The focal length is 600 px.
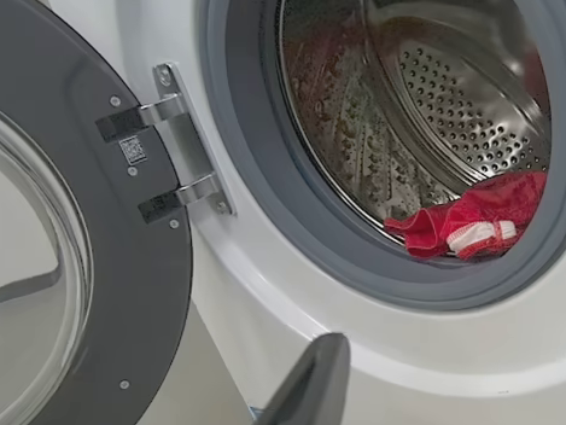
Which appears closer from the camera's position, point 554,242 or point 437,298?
point 554,242

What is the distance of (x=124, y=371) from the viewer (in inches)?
21.11

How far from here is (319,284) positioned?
0.55 metres

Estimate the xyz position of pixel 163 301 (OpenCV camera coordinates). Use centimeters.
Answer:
(-10.0, 7.8, 55.1)

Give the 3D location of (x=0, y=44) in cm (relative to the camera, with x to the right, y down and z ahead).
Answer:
(-18.7, -11.4, 46.9)

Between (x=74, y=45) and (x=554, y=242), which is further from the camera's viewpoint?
(x=74, y=45)

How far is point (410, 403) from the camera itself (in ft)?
1.68

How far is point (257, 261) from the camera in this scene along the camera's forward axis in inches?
22.96

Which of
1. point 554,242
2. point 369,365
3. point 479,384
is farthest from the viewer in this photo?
point 369,365

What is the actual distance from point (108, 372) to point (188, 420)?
44.0cm

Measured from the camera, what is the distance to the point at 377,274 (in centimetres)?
50.1

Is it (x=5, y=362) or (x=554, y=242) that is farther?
(x=5, y=362)

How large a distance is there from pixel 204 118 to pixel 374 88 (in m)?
0.28

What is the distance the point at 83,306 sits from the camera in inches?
20.22

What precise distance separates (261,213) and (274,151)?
0.06m

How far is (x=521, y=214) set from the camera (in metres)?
0.48

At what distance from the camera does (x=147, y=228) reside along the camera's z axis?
1.768 ft

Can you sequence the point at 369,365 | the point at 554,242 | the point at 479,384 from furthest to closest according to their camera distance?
the point at 369,365
the point at 479,384
the point at 554,242

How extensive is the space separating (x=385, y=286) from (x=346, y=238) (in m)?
0.06

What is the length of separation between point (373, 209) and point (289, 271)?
0.10m

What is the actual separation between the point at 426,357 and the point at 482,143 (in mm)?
336

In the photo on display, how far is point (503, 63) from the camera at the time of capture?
2.136ft

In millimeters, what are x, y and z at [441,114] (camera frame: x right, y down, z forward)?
(196, -126, 735)
